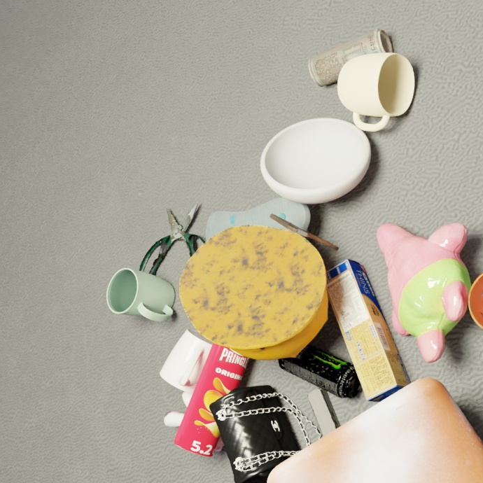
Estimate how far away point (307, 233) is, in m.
0.983
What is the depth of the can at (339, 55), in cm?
107.3
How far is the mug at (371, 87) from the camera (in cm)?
101.3
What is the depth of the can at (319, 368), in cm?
97.9
